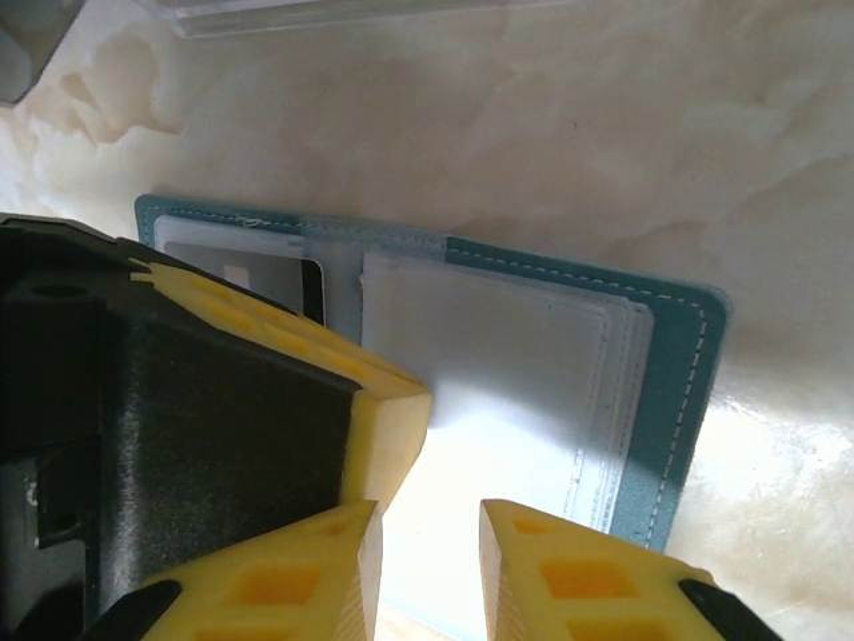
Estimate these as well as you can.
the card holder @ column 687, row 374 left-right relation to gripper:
right
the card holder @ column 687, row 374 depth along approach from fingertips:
2.7 centimeters
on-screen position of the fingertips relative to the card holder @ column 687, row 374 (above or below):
below
